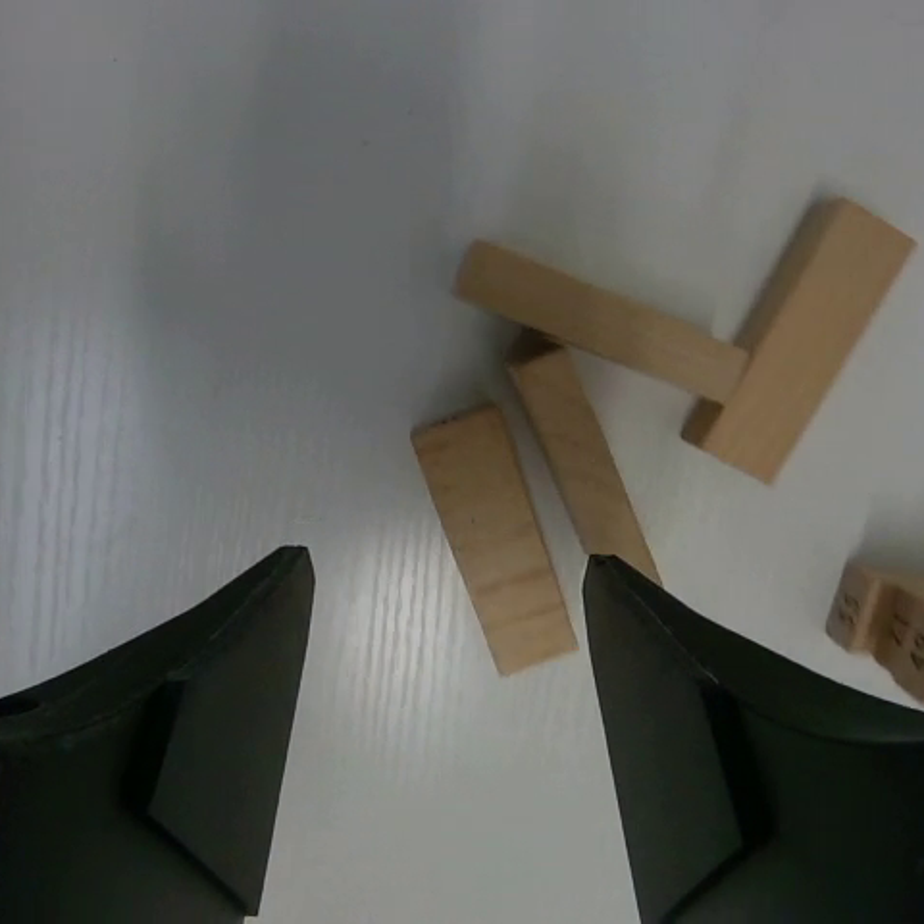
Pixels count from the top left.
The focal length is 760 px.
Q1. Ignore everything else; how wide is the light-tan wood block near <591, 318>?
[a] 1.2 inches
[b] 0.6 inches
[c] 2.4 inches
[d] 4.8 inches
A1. [b] 0.6 inches

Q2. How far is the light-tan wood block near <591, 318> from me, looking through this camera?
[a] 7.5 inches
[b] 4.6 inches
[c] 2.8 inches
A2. [a] 7.5 inches

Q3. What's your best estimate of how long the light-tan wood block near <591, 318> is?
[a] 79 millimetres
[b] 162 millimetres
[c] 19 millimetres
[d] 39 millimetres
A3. [a] 79 millimetres

